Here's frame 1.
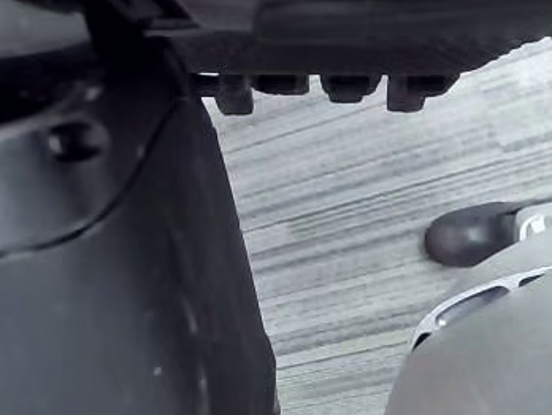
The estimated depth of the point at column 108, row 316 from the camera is 5.4cm.
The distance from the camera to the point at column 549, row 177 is 57.0cm.
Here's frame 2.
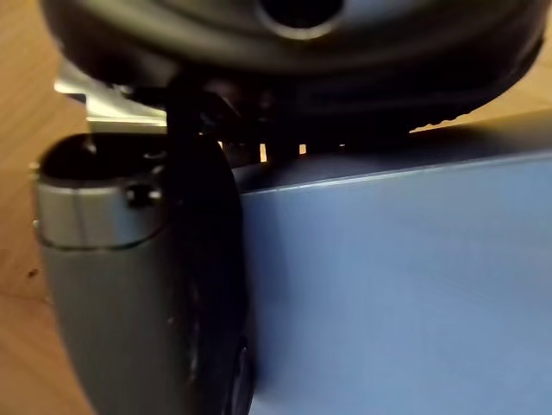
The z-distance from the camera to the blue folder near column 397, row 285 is 6.4cm.
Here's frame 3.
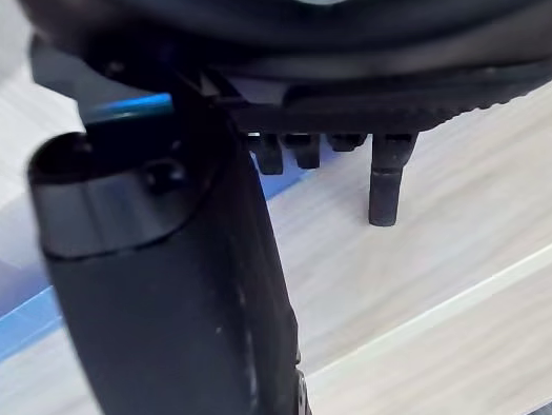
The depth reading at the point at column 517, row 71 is 5.8cm.
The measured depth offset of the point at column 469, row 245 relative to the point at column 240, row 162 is 9.2cm.
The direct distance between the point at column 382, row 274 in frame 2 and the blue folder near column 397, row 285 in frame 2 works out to 0.4cm.
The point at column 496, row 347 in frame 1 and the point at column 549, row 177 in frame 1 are 53.3cm apart.
